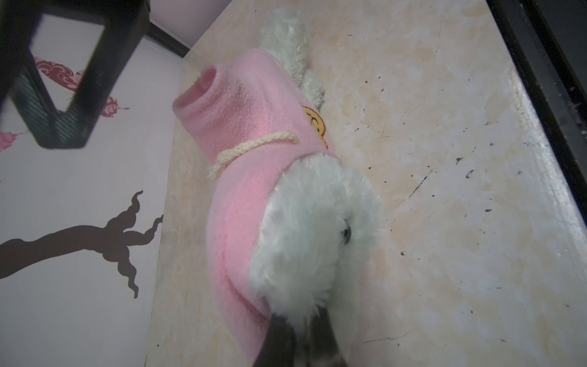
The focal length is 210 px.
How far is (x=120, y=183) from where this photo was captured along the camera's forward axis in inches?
21.50

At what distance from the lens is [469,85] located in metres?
0.195

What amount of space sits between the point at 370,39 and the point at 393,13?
0.035 metres

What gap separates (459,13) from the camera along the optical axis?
0.212 meters

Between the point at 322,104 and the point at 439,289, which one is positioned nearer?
the point at 439,289

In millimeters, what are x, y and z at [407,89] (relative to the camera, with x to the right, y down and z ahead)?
(123, -89, 229)

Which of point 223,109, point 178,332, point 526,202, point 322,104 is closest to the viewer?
point 223,109

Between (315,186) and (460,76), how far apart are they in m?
0.209

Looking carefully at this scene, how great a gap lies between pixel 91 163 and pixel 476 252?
75.4 centimetres

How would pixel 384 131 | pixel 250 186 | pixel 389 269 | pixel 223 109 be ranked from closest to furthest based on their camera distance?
pixel 250 186
pixel 223 109
pixel 389 269
pixel 384 131

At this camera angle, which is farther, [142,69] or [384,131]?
[142,69]

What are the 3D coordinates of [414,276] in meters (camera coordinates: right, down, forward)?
(0.110, 0.089, 0.192)

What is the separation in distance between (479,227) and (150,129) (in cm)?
77.5

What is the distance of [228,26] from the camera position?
0.537 m

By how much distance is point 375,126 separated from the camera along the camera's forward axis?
24.3cm

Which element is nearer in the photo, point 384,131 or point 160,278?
point 384,131

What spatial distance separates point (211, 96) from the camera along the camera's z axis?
12.2 centimetres

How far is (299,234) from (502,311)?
18.8cm

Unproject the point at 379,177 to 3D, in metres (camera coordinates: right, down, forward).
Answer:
(0.092, 0.003, 0.229)

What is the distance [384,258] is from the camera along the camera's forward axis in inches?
8.26

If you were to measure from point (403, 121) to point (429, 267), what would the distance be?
0.138 meters

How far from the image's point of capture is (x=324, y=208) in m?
0.089

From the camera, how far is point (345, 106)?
27.3 centimetres
